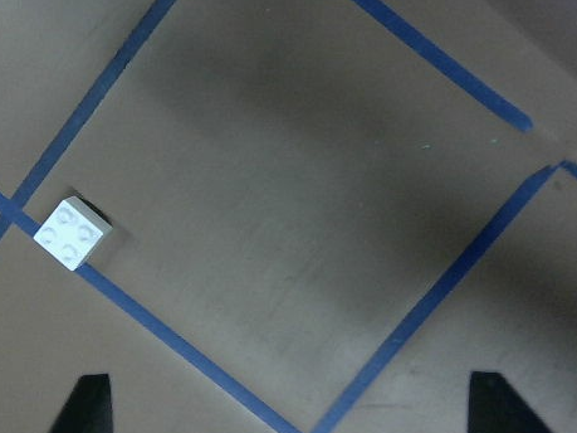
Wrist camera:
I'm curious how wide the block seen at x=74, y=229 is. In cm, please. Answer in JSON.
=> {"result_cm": 3.2}
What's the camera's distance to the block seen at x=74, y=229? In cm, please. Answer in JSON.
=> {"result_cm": 35.2}
